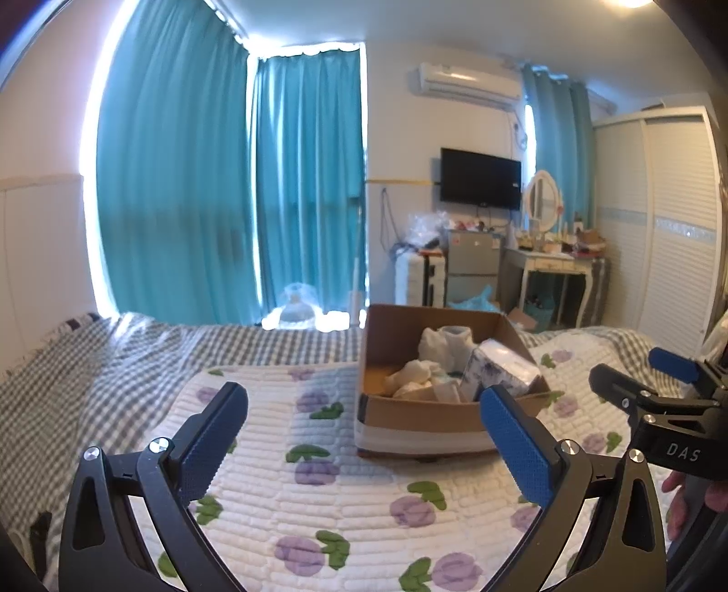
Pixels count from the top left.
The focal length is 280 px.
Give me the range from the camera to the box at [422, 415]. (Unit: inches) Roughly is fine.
That's 10 inches.

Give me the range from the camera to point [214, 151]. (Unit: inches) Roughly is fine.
That's 54 inches.

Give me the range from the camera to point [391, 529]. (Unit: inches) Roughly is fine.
That's 8 inches.

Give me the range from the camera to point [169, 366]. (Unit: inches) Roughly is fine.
That's 16 inches.

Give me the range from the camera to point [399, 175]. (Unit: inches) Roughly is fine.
That's 76 inches.

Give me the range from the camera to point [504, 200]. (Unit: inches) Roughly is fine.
That's 75 inches.

